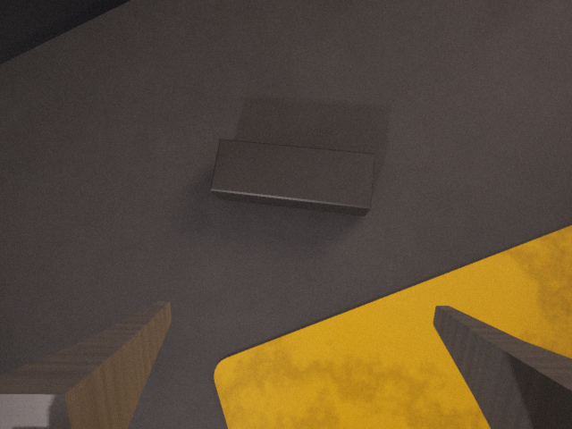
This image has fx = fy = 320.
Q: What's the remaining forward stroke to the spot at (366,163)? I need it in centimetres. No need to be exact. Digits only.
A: 10
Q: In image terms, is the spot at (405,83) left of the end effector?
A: no
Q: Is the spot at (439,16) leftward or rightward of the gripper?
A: right
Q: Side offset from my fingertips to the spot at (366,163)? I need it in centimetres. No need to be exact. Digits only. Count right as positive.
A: 5
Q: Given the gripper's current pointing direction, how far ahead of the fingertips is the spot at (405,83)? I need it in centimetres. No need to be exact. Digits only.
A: 15
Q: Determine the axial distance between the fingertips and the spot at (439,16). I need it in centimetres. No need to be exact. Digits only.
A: 18
